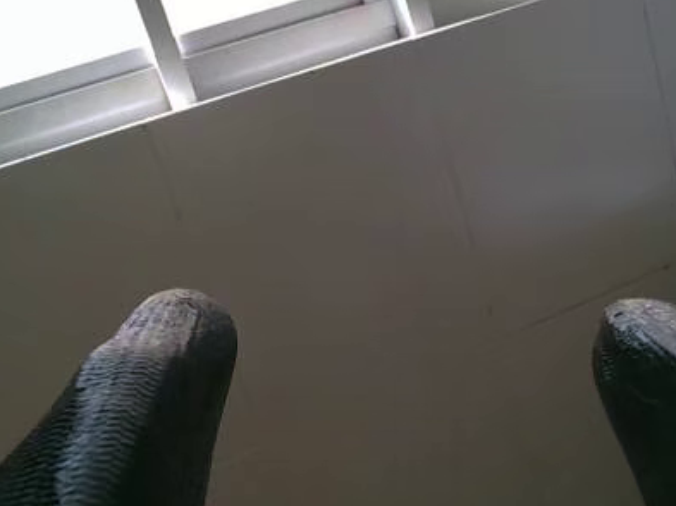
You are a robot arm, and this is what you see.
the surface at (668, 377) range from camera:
0.08 m
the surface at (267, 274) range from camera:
0.47 m
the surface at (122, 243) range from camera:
0.45 m
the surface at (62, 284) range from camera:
0.44 m
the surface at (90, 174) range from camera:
0.43 m
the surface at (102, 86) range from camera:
0.51 m
